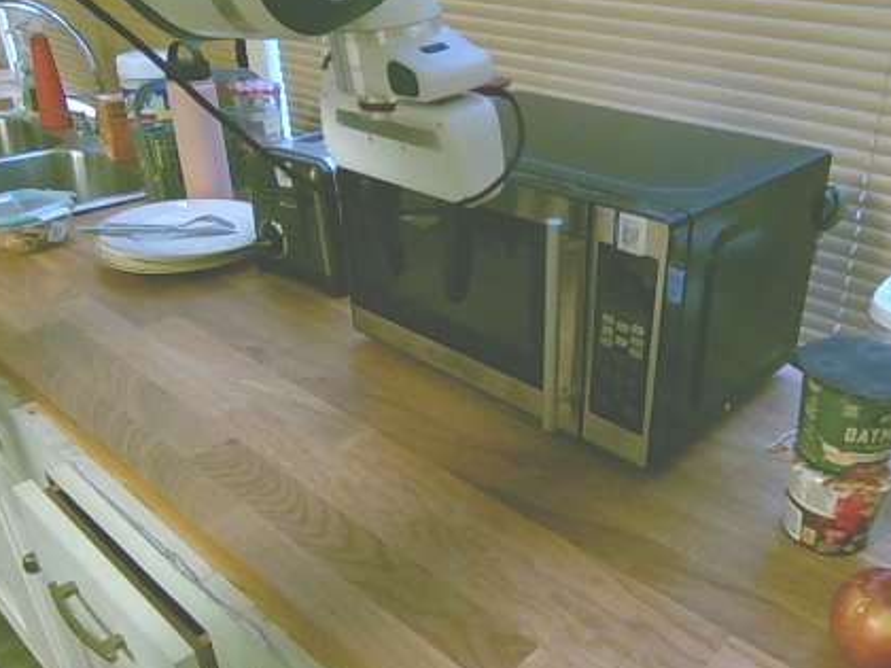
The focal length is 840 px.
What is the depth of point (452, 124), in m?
0.59
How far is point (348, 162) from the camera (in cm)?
72.0
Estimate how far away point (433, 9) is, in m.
0.61
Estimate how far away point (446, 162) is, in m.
0.62
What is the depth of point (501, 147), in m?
0.62
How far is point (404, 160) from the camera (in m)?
0.66
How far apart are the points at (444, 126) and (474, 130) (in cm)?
2.2
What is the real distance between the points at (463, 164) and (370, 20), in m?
0.12
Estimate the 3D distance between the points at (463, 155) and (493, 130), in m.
0.03
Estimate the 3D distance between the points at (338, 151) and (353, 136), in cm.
3.4
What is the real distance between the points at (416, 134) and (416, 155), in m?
0.02
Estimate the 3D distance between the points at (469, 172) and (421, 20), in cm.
11.5
